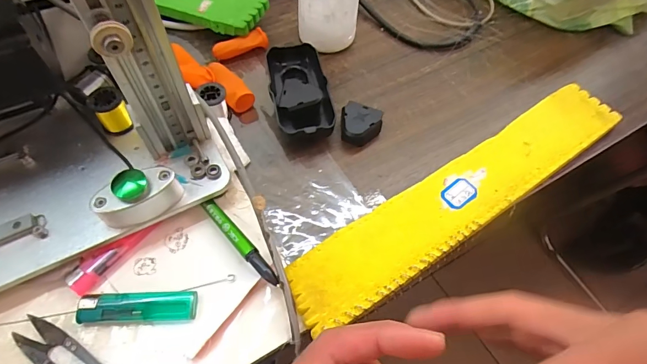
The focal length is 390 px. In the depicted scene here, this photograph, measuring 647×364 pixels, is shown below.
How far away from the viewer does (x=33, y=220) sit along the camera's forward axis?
0.281 metres

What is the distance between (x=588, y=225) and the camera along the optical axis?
964 mm

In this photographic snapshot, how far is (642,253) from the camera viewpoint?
3.163 feet

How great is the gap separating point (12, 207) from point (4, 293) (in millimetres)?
63

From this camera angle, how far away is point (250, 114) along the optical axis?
0.376 metres

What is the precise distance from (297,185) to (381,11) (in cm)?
24.6

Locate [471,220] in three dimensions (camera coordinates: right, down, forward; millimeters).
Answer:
(117, 31, 306)

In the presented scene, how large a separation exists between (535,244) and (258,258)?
98.1 cm

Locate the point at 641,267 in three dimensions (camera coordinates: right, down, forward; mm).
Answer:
(753, 201, 915)

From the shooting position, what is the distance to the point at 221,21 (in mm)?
394

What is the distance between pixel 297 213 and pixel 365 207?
2.25 inches

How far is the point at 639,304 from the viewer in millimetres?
915

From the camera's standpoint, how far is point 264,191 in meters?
0.326

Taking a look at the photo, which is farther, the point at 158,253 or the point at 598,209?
the point at 598,209

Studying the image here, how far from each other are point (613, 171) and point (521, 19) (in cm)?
60.2

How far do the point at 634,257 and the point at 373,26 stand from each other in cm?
97.3

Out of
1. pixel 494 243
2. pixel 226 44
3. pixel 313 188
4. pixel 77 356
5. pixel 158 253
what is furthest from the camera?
pixel 494 243

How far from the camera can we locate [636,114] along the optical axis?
0.385 metres

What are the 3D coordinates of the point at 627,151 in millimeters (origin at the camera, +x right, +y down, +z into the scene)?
(645, -65, 820)

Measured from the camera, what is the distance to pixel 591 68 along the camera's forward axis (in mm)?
419

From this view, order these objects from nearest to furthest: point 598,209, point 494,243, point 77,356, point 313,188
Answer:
point 77,356 → point 313,188 → point 598,209 → point 494,243

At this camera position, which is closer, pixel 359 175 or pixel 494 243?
pixel 359 175

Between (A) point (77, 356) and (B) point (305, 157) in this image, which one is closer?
(A) point (77, 356)
